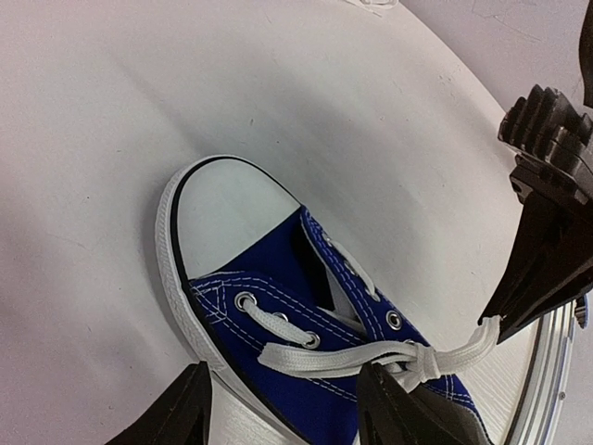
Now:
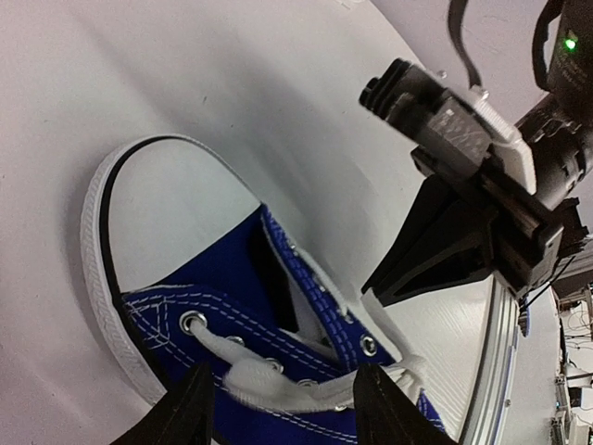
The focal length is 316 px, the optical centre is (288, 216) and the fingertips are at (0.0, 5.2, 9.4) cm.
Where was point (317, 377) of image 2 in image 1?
[348, 348]
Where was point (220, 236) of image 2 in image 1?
[265, 233]
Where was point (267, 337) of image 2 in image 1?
[306, 314]
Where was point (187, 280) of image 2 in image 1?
[240, 267]
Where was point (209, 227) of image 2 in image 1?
[257, 226]
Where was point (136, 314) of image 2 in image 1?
[200, 296]
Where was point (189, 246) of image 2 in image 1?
[241, 241]
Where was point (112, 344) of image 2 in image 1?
[181, 322]
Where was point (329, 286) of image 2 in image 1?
[358, 270]
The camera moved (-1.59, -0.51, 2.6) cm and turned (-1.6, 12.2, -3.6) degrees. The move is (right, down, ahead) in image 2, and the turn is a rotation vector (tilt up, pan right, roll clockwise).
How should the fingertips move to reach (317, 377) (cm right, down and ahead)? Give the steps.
Match in image 1: (348, 348)
Lens distortion: significant, but it mostly cancels in the depth
With the camera's turn undone = (348, 348) rotated by (1.6, -12.2, 3.6) degrees = (272, 337)
Parallax in x = 272 - 317 = -45 px
Pixels from centre = 272 - 288 = -16 px
Depth = (focal length · move right - pixels from centre · move ahead) / parallax = (316 · (-1.59) - (-16) · 2.6) / (-45) = (-502.44 - (-41.6)) / (-45) = -460.84 / (-45) = 10.2 cm
Right of the camera ≈ 1.0 cm
Down from the camera ≈ 5.7 cm
From the fingertips = (right, down, depth) - fingertips = (1.0, 5.7, 10.2) - (0.0, 5.2, 9.4) = (1.0, 0.5, 0.8) cm
Between the fingers? maybe
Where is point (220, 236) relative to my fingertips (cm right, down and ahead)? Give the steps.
Match in image 1: (265, 233)
Lens distortion: small
With the camera's turn undone = (265, 233) rotated by (1.6, -12.2, 3.6) degrees = (195, 221)
Parallax in x = 195 - 220 = -25 px
Pixels from centre = 195 - 288 = -93 px
Depth = (focal length · move right - pixels from centre · move ahead) / parallax = (316 · (-1.59) - (-93) · 2.6) / (-25) = (-502.44 - (-241.8)) / (-25) = -260.64 / (-25) = 10.4 cm
Right of the camera = (x - centre x) · depth / focal length = (220 - 288) · 10.4 / 316 = -2.2 cm
Down from the camera = (y - centre y) · depth / focal length = (236 - 216) · 10.4 / 316 = 0.7 cm
From the fingertips = (right, down, depth) - fingertips = (-2.2, 0.7, 10.4) - (0.0, 5.2, 9.4) = (-2.2, -4.5, 1.0) cm
Between the fingers? no
